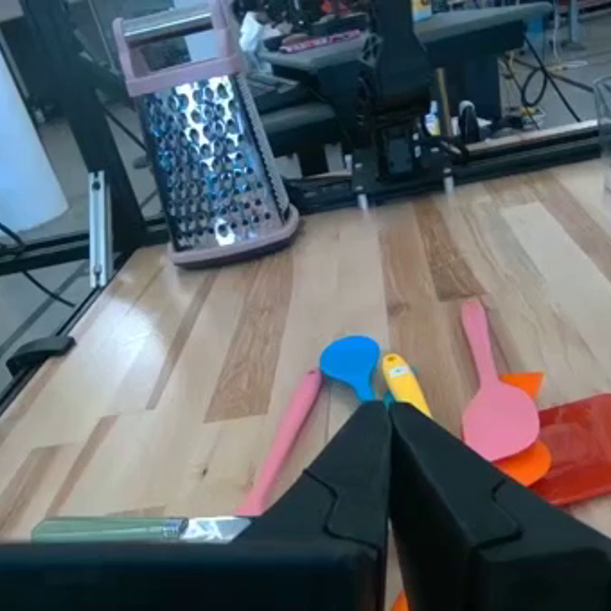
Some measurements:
Suppose the robot spins its wrist half a turn around the camera's viewing axis. Would the handle at (306, 392) then appear right or left of the pink plastic spatula at (502, 419)? Format: JSON
Answer: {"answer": "right"}
If the photo is rotated 180 degrees, on which side of the handle at (306, 392) does the pink plastic spatula at (502, 419) appear, right or left? Format: JSON
Answer: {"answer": "left"}
